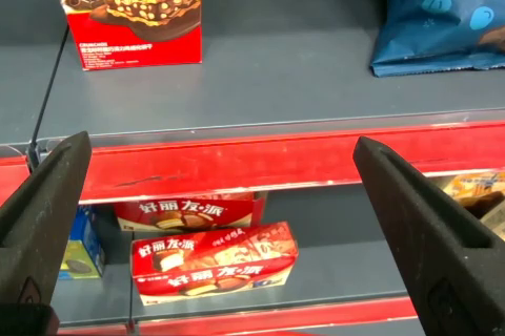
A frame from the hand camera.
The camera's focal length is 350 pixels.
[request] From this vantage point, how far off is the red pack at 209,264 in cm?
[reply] 48.9cm
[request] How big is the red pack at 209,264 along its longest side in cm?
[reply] 23.6cm
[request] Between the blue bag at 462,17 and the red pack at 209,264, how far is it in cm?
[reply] 39.4cm
